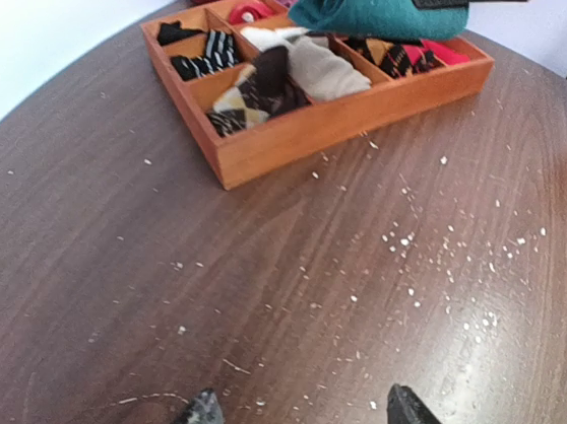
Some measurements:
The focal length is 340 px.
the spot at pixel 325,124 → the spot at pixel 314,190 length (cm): 6
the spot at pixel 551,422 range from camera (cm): 16
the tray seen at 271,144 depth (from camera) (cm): 26
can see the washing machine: N.
